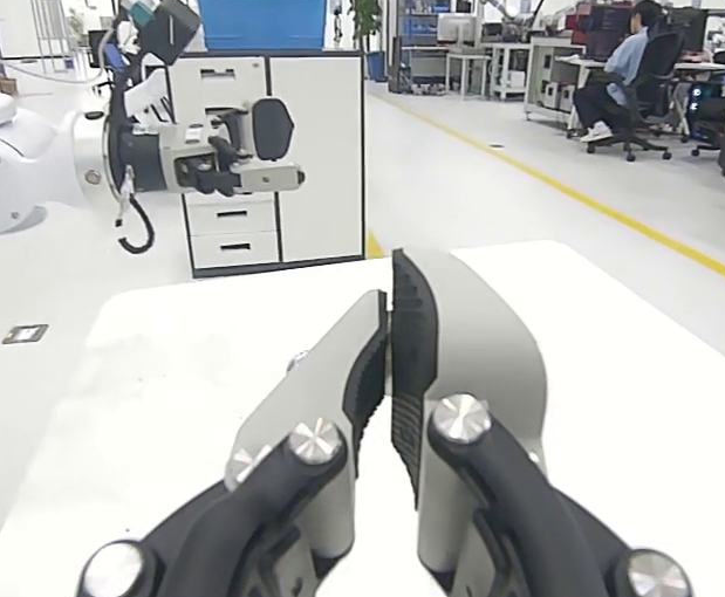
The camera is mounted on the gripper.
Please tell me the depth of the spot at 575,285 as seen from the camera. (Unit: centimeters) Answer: 64.2 centimeters.
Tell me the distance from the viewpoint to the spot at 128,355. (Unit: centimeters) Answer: 56.6 centimeters.
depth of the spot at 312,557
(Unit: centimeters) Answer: 8.6 centimeters.
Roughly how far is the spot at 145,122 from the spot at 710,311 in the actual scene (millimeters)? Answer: 2123 millimeters.
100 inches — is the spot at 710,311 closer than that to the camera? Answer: Yes.
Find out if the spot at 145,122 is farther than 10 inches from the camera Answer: Yes.
